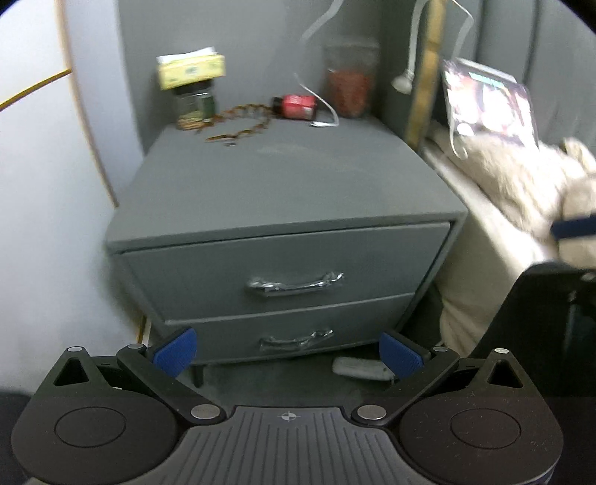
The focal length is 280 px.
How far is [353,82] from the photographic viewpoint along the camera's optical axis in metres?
0.58

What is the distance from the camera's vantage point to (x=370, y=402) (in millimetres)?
61

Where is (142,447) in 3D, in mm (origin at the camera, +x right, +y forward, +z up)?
(-28, 42, -37)

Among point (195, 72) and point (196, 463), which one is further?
point (195, 72)

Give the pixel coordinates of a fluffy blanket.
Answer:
[521, 179]

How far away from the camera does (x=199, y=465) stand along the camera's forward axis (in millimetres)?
41

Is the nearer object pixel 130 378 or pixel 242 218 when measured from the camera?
pixel 130 378

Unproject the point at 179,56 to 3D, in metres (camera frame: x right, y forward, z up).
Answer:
(-0.259, 0.516, 0.553)

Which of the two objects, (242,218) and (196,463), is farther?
(242,218)

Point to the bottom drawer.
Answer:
(294, 332)

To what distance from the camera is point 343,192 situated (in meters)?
0.44

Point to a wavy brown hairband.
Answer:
[241, 121]

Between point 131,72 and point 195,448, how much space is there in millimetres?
846

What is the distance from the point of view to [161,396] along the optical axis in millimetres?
63

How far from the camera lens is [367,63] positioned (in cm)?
55.8

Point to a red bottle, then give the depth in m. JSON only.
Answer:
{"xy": [295, 106], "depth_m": 0.633}

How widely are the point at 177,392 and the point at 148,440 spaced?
22 mm

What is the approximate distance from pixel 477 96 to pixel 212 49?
0.66m

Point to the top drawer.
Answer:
(290, 264)

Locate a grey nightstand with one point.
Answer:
[283,186]

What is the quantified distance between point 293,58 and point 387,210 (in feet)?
1.62

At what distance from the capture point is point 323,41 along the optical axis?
1.677ft

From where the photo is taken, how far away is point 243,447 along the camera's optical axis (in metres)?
0.05
